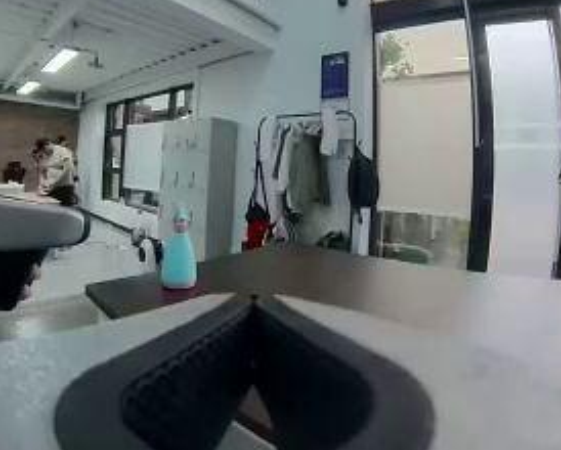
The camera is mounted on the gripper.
[request] From the viewpoint of this shot, is the surface at (148, 19) under 2 meters away?
[reply] no
[request] Find the distance between the surface at (37, 307) and the camera. Report lengths in m.
[reply] 2.20
[request] What's the length of the vector from the surface at (291, 84) to the surface at (252, 152) (m)?
[reply] 0.84
[request] checking depth order, the surface at (291, 84) or the surface at (54, 311) nearer the camera?
[reply] surface at (54, 311)
[request] Please tell me the depth of the surface at (500, 164) as seen from the camera. Report lengths in m.
[reply] 2.24
[request] Camera-to-surface at (252, 152) range (m)?
[reply] 3.26
[request] Looking at this photo, what's the depth of the surface at (516, 1) (m)?
[reply] 1.78
